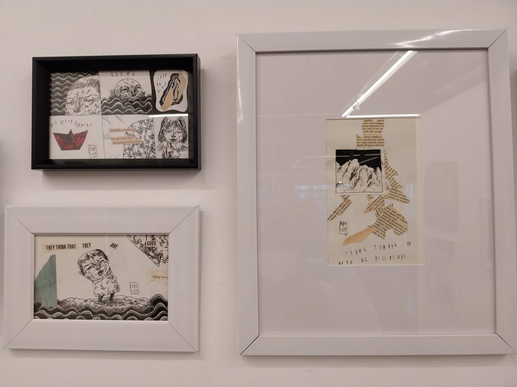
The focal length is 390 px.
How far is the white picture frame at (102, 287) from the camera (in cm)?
42.0
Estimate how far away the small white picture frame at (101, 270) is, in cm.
42.0
